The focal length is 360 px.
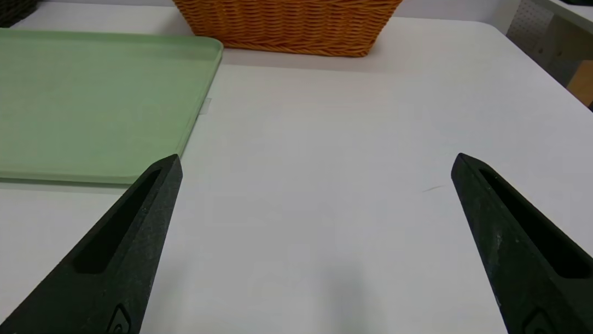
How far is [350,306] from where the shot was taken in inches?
7.52

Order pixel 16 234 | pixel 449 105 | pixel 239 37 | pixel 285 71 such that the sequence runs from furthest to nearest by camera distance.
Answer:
pixel 239 37 → pixel 285 71 → pixel 449 105 → pixel 16 234

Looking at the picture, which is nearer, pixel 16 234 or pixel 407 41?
pixel 16 234

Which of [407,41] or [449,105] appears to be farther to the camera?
[407,41]

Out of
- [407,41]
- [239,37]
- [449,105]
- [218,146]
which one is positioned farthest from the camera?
[407,41]

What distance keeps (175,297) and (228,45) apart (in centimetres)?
34.9

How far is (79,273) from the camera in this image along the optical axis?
0.07m

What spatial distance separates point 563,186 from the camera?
0.28 m

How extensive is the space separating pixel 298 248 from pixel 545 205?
0.19 meters

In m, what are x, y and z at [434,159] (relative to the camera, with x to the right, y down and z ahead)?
(0.114, -0.006, 0.299)

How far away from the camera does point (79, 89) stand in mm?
353

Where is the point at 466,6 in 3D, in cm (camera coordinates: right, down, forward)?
(27.0, -25.5, 58.0)

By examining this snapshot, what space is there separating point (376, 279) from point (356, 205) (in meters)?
0.06

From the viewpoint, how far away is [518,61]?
475mm

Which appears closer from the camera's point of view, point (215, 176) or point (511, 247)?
point (511, 247)

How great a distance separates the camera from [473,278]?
8.26 inches

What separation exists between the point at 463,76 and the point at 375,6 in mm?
134

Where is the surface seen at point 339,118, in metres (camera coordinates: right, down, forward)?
(0.040, -0.045, 0.339)

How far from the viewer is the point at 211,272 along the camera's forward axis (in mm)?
202

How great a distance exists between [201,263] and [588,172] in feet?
1.03

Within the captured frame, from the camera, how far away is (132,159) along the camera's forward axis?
275 mm

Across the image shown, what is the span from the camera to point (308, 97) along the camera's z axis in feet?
1.21

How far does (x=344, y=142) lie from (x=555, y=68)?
813 millimetres
